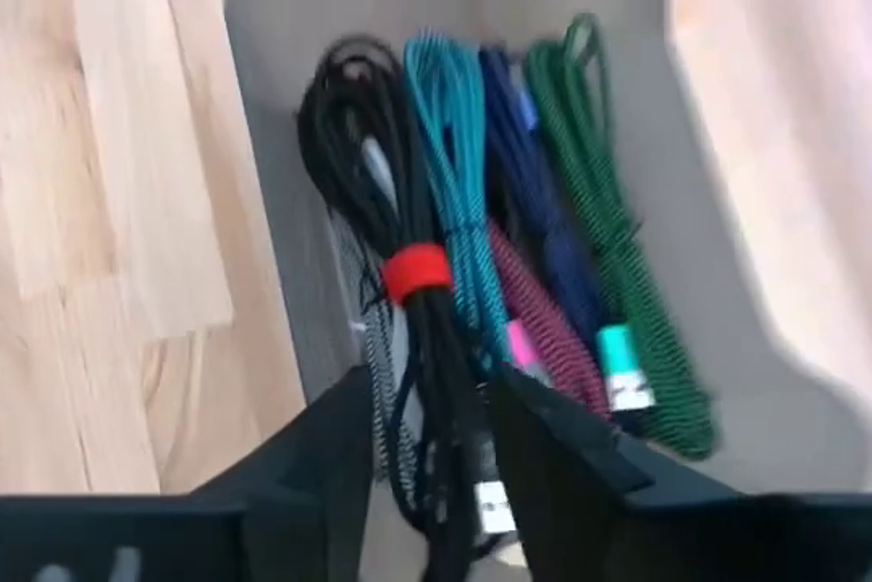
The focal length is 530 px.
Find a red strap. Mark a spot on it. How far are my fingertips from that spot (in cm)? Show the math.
Where the fingertips would meet: at (437, 385), depth: about 10.9 cm
Red strap: at (415, 272), depth: about 17.8 cm
Forward = object depth - fingertip depth = 17.8 - 10.9 = 6.9 cm
Right of the fingertips: about -0.1 cm
Down from the fingertips: about -2.6 cm
Distance = sqrt(forward^2 + right^2 + down^2) = sqrt(6.9^2 + (-0.1)^2 + (-2.6)^2) = 7.4 cm
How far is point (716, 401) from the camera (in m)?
0.213
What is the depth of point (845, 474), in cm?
20.8
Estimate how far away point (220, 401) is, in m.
0.221
